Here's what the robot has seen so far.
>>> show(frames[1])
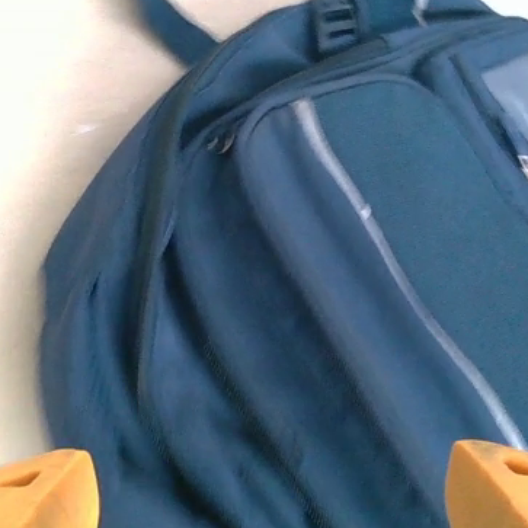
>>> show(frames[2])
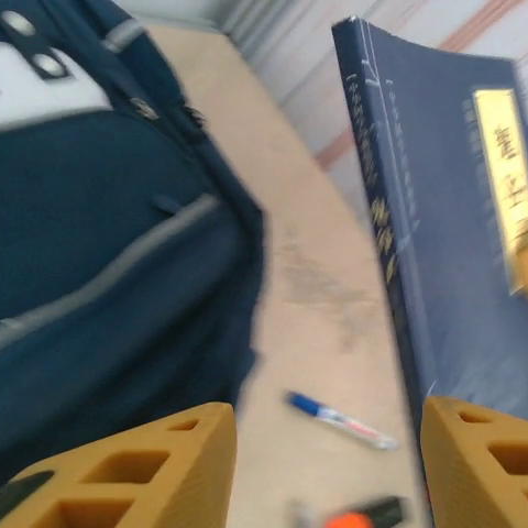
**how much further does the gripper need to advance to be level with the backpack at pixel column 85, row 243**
Around 6.6 in to go.

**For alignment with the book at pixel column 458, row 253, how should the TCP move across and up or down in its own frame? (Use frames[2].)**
1.7 in to the right and 0.4 in up, roughly.

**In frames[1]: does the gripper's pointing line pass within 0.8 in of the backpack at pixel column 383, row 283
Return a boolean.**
False

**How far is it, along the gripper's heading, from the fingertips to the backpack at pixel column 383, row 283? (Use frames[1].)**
Looks like 4.8 in.

